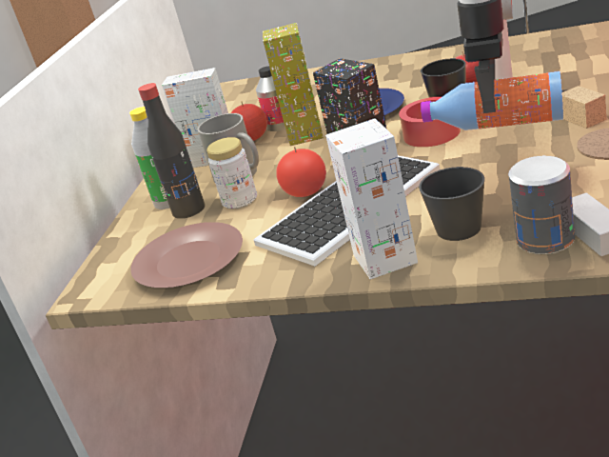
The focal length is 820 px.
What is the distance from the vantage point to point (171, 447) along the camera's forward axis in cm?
167.5

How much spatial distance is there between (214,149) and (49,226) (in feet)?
0.97

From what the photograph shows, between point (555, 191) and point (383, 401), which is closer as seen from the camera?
point (555, 191)

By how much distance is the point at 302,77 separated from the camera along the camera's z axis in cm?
148.9

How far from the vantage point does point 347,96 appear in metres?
1.36

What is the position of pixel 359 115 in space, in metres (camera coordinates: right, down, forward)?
(0.091, -0.189, 1.380)

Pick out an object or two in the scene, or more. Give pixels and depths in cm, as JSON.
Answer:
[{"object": "bottle", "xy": [508, 103], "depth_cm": 116.6}, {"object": "jar", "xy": [231, 173], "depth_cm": 134.4}, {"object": "cup", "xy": [454, 210], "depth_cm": 111.5}]

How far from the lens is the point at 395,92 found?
1624mm

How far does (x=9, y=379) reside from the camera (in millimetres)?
2514

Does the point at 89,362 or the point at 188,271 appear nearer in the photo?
the point at 188,271

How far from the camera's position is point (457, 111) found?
3.904 feet

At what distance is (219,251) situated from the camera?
4.152 ft

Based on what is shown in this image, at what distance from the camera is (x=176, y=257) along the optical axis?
1.28m

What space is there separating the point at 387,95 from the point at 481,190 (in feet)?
1.83

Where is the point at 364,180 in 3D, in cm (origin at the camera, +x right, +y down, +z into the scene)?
(7.7, -6.1, 104.7)

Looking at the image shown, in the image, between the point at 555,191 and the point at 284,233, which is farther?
the point at 284,233

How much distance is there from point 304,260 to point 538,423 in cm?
97.8

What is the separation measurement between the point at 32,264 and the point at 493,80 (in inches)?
29.29
